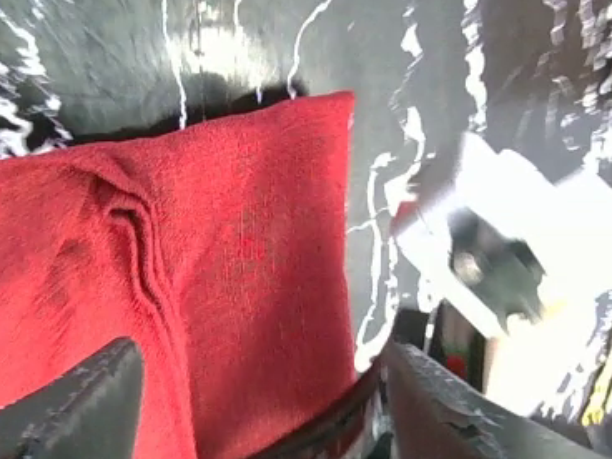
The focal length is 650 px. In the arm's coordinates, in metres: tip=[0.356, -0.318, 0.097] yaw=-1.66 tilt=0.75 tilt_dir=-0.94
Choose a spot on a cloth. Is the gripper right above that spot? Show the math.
Cloth: pixel (192, 241)
Where the gripper would land: (141, 260)
Offset right in the picture: about 0.020 m
Offset up in the picture: about 0.001 m
Picture right, in the arm's axes = (cos(yaw), sin(yaw)) = (cos(-1.66), sin(-1.66)) = (-0.089, -0.996)
Picture up, in the arm's axes = (-sin(yaw), cos(yaw)) = (0.996, -0.089)
Move = offset right * picture right + offset up * picture up = 0.020 * (-0.089, -0.996) + 0.001 * (0.996, -0.089) = (-0.001, -0.020) m
New position = tip + move = (0.356, -0.318) + (-0.001, -0.020) = (0.355, -0.338) m
Length of the move = sqrt((-0.001)^2 + (-0.020)^2) = 0.02002 m
Lined up (within 0.02 m)? 0.02002 >= 0.02, so no
